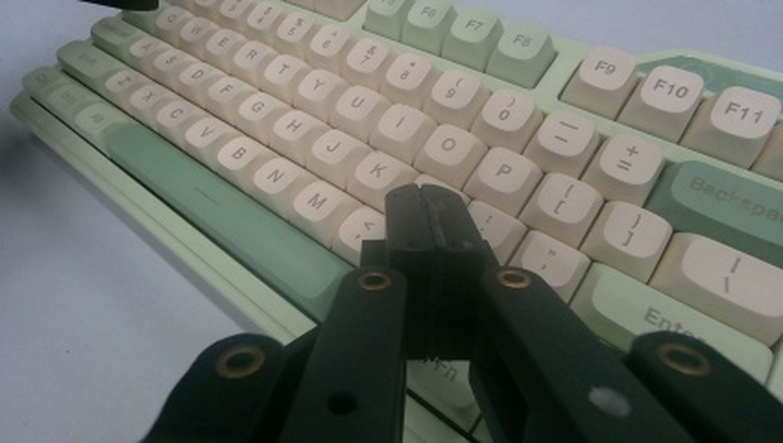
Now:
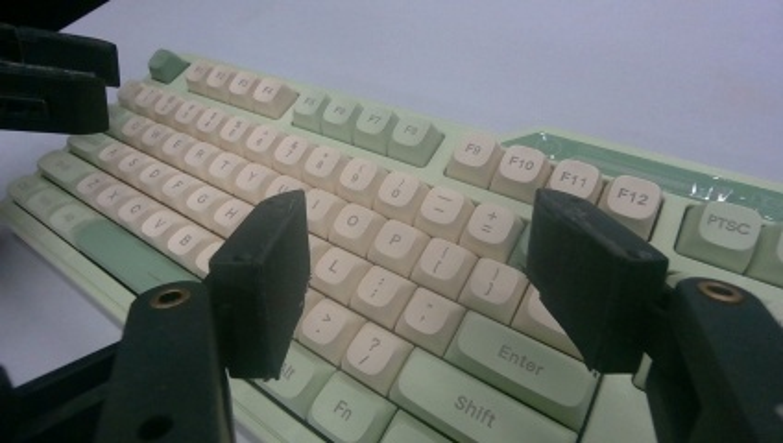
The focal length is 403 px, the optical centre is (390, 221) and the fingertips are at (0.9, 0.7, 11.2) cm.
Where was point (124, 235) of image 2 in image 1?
[161, 143]
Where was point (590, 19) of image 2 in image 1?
out of view
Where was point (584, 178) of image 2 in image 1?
[759, 111]
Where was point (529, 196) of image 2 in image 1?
[672, 132]
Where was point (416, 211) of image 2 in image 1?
[529, 138]
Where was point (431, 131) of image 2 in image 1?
[547, 44]
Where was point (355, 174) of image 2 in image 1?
[451, 89]
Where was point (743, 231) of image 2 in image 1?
out of view
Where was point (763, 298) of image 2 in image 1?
out of view
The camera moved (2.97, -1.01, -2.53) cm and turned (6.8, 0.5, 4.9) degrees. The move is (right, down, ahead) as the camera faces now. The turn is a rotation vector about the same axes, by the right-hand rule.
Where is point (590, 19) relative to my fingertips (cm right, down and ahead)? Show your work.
Same point in image 1: out of view, so can't triangulate
Depth ≈ 25.6 cm
Right of the camera ≈ 12.8 cm
Down from the camera ≈ -13.0 cm
Offset = (right, down, depth) − fingertips = (12.8, -13.0, 25.6) − (0.9, 0.7, 11.2) = (11.9, -13.7, 14.4) cm
If I closed now, would that point be between the fingertips? no
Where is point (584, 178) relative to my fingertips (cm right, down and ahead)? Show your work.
Same point in image 1: (759, 111)
Lens distortion: small
Without the rotation = (759, 111) rotated by (-6.8, -0.5, -4.9) degrees = (734, 132)
Shift in x = 734 − 584 = 150 px
Pixels from centre = 734 − 390 = 344 px
Depth = (focal length × move right − pixels from centre × move ahead) ÷ shift = (403 × 2.97 − 344 × (-2.53)) ÷ 150 = (1196.91 − (-870.32)) ÷ 150 = 2067.23 ÷ 150 = 13.8 cm
Right of the camera = (x − centre x) × depth ÷ focal length = (584 − 390) × 13.8 ÷ 403 = 6.6 cm
Down from the camera = (y − centre y) × depth ÷ focal length = (178 − 221) × 13.8 ÷ 403 = -1.5 cm
Offset = (right, down, depth) − fingertips = (6.6, -1.5, 13.8) − (0.9, 0.7, 11.2) = (5.7, -2.2, 2.6) cm
If I closed now, would that point be between the fingertips? no
